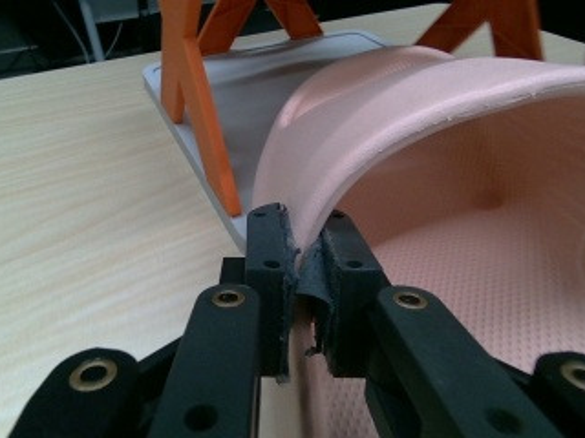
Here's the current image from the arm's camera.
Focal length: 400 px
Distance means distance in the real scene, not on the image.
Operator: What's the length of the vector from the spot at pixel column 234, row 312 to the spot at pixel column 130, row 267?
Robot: Approx. 5.6 in
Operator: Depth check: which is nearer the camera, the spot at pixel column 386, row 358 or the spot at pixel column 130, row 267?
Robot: The spot at pixel column 386, row 358
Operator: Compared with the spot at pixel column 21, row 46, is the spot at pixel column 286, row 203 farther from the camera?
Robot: No
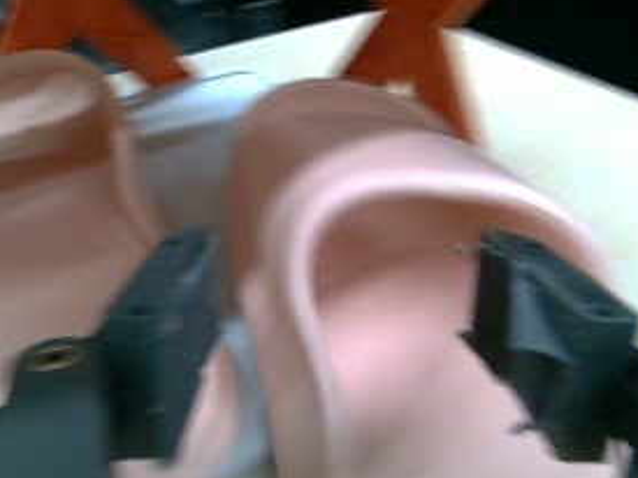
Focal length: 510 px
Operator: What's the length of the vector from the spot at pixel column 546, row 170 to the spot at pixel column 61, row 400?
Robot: Approx. 11.4 in
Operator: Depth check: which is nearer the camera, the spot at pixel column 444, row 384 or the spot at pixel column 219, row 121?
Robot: The spot at pixel column 444, row 384
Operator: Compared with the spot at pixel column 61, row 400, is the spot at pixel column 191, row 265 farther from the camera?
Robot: Yes
